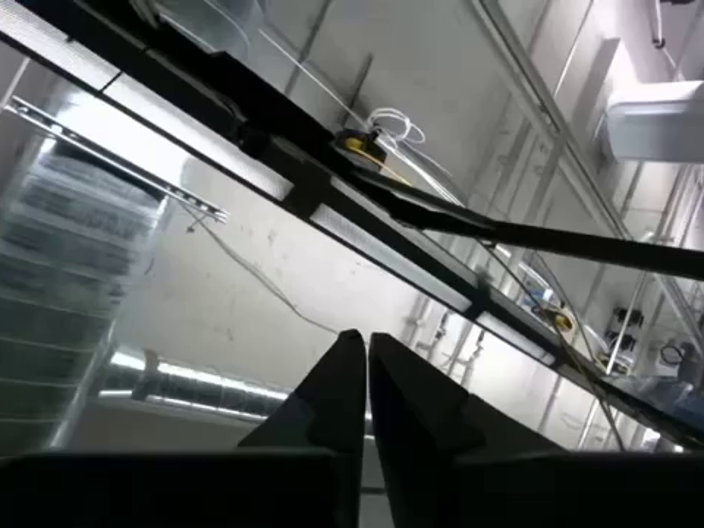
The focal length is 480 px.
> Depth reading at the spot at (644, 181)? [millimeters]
2529 mm
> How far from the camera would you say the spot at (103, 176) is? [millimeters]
591 mm
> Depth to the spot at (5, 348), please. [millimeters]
557 mm
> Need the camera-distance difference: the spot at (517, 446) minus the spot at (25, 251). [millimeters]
-496 mm
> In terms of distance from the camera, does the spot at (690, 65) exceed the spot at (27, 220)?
Yes
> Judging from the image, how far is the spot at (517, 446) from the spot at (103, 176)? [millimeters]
646 mm
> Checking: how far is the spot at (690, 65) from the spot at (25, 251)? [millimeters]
3344 mm
